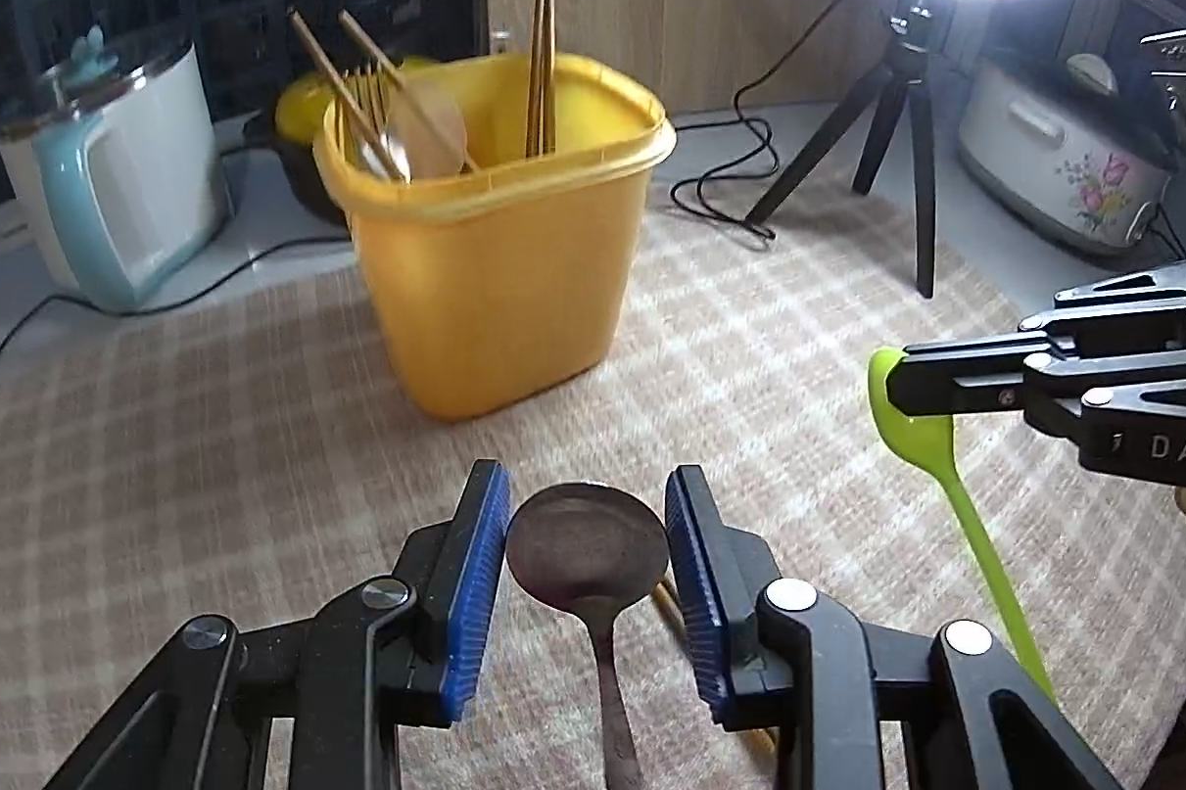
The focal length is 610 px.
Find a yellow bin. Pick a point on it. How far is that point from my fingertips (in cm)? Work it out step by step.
Where the fingertips would meet: at (581, 487), depth ≈ 13.1 cm
Yellow bin: at (498, 258), depth ≈ 23.0 cm
Ahead = object depth - fingertip depth = 23.0 - 13.1 = 9.9 cm
Right of the fingertips ≈ -3.2 cm
Down from the fingertips ≈ -6.2 cm
Straight-line distance = sqrt(ahead^2 + right^2 + down^2) = sqrt(9.9^2 + (-3.2)^2 + (-6.2)^2) = 12.1 cm
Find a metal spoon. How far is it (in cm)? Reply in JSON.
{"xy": [593, 562], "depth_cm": 11.1}
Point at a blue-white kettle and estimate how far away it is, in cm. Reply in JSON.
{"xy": [121, 180], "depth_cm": 29.2}
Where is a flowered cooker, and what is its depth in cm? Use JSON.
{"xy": [1062, 170], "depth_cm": 43.9}
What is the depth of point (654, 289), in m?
0.384
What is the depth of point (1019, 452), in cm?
29.9
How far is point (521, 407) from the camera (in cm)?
31.0
